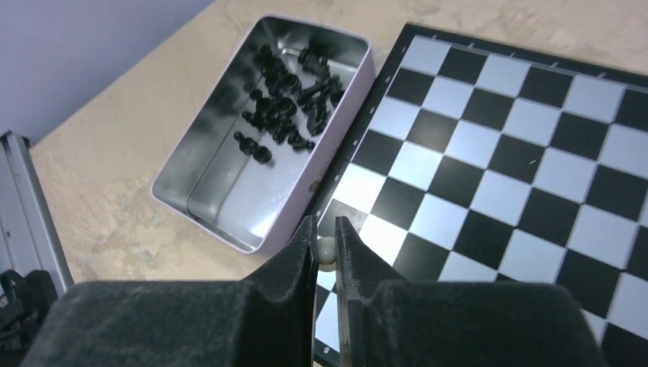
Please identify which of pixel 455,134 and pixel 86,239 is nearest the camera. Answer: Pixel 455,134
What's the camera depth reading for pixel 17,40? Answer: 13 inches
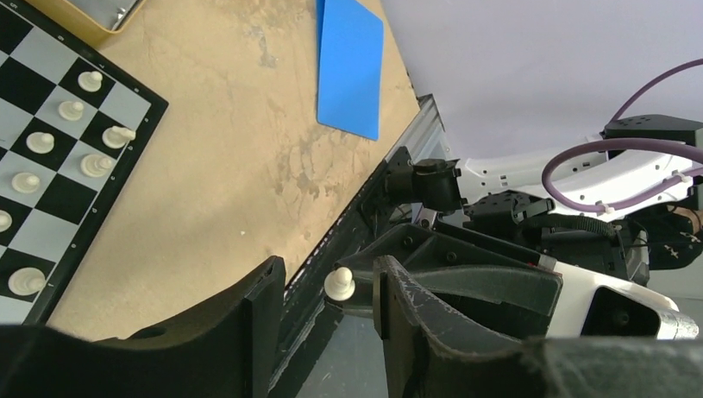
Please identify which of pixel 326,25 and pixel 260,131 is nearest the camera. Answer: Pixel 260,131
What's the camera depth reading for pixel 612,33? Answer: 24 inches
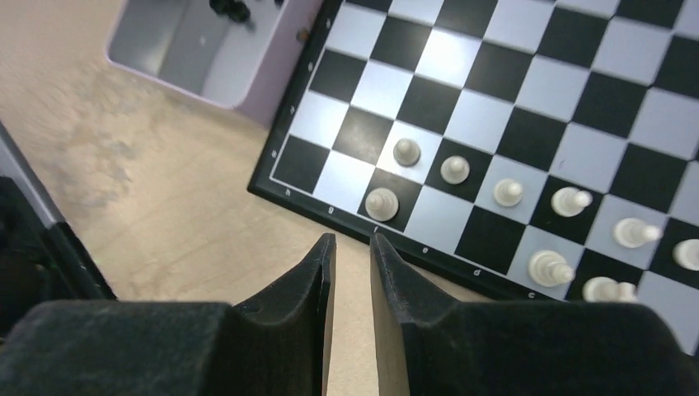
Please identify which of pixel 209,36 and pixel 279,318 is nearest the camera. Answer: Pixel 279,318
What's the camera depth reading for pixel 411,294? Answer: 3 inches
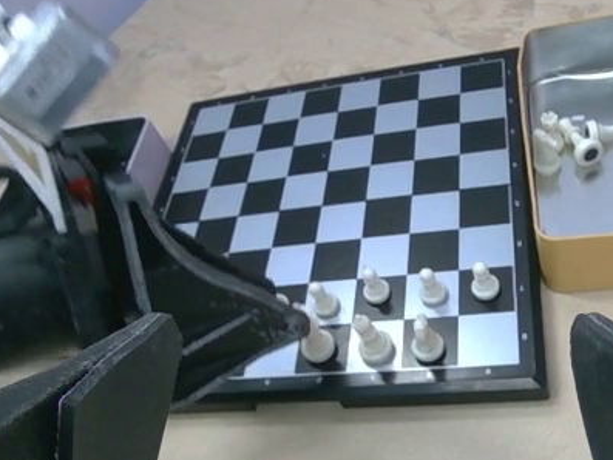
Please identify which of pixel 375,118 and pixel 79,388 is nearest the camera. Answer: Pixel 79,388
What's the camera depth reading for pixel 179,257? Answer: 11 inches
